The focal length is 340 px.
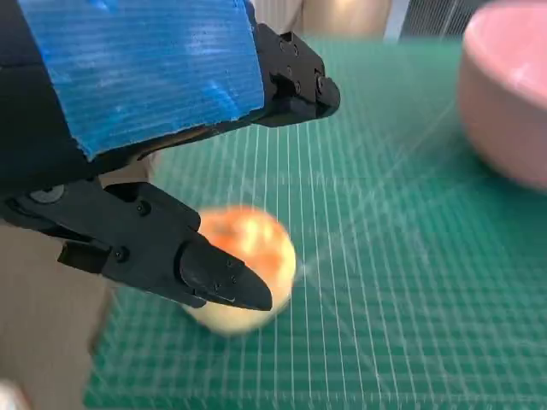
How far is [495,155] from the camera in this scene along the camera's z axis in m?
0.25

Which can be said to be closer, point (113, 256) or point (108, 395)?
point (113, 256)

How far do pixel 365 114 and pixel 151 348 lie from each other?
28.6 centimetres

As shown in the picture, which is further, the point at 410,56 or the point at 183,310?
the point at 410,56

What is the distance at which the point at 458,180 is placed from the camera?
28.9cm

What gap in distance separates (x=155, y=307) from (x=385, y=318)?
146 mm

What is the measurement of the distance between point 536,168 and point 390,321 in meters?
0.15

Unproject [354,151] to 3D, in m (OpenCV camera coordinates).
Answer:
(0.075, -0.051, 0.308)

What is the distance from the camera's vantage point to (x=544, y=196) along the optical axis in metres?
0.28

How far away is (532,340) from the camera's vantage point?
206mm

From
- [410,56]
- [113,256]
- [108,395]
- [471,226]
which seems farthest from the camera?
[410,56]

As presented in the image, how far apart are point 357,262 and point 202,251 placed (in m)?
0.16

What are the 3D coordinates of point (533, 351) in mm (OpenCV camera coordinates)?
(159, 88, 202)

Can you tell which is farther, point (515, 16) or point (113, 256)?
point (515, 16)

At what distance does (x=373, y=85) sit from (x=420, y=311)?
26.3 cm

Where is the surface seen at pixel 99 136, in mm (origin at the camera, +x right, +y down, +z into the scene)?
(-28, -12, 55)

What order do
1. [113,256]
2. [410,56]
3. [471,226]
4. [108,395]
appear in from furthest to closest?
[410,56] > [471,226] > [108,395] > [113,256]

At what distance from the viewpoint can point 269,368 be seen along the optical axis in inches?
7.51

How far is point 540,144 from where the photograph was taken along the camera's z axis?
21.3cm

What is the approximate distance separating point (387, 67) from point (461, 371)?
1.114ft

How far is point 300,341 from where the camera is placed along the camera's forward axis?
0.661 ft

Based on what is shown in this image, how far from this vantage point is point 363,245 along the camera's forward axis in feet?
0.81

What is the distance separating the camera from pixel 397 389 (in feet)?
0.61
